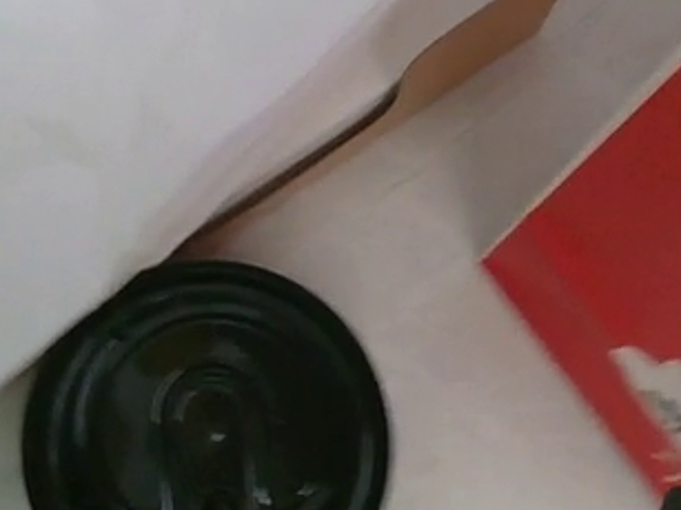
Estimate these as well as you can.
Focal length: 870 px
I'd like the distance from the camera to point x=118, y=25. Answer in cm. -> roughly 22 cm
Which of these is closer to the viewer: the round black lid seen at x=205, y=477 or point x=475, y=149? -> the round black lid seen at x=205, y=477
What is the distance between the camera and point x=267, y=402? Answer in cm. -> roughly 23 cm
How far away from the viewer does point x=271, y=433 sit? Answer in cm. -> roughly 23 cm
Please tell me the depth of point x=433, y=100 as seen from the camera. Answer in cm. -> roughly 27 cm
